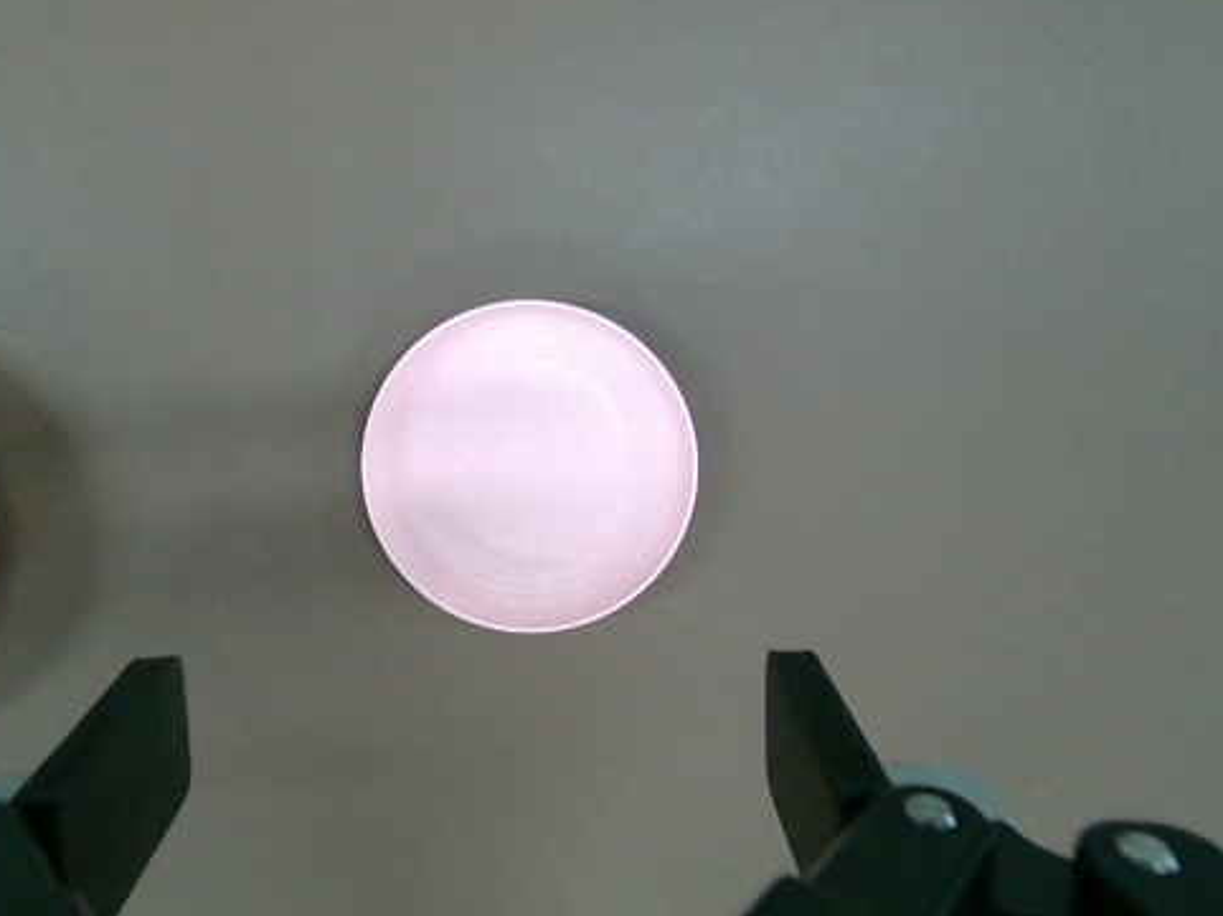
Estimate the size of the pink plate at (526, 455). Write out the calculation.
Real size ~ 19.7 cm
Edge pixels: (364, 465), (696, 465)
Size in the image = 696 - 364 = 332 px
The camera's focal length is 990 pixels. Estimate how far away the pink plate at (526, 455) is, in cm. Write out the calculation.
Depth = focal length * real size / size in the image = 990 * 19.7 / 332 = 58.7 cm
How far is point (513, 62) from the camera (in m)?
0.592
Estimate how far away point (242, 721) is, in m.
0.613
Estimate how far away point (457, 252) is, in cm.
59.8
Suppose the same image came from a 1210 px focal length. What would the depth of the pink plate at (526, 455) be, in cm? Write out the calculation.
Depth = focal length * real size / size in the image = 1210 * 19.7 / 332 = 71.8 cm
